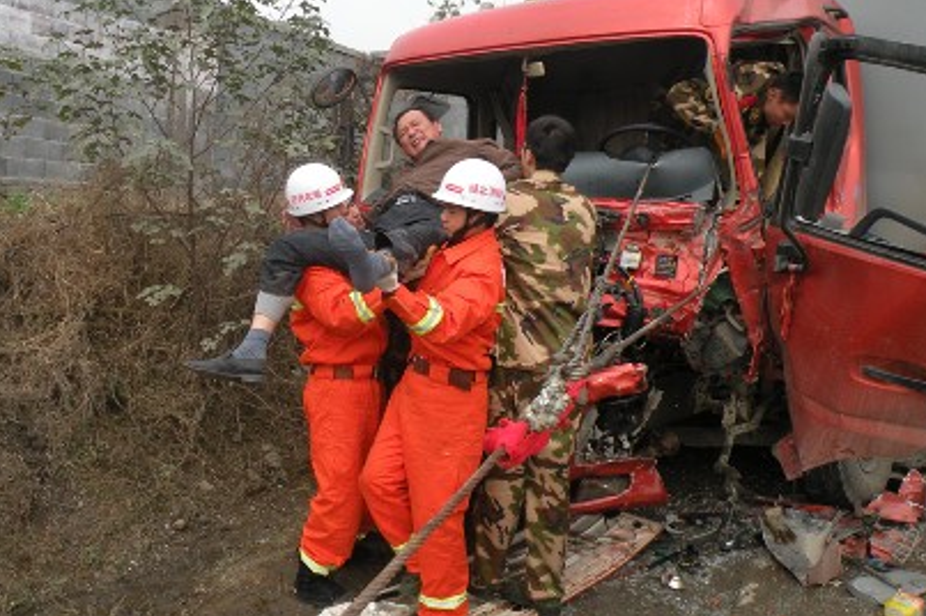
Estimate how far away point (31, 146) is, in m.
5.271
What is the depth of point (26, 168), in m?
5.234
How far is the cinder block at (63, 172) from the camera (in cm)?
545.3
